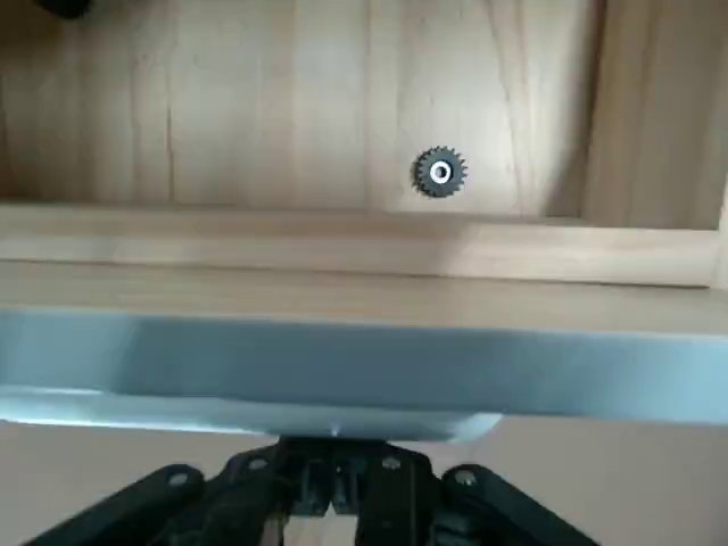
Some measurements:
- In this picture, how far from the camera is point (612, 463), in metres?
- 0.400 metres.
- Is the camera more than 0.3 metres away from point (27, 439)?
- yes
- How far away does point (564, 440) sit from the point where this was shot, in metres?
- Roughly 0.399 metres from the viewpoint.
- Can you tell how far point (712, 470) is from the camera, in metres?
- Depth: 0.394 metres.
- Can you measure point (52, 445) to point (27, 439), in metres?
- Roughly 0.025 metres.
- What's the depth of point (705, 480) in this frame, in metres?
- It's about 0.396 metres away.
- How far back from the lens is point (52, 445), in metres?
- I'd say 0.431 metres.
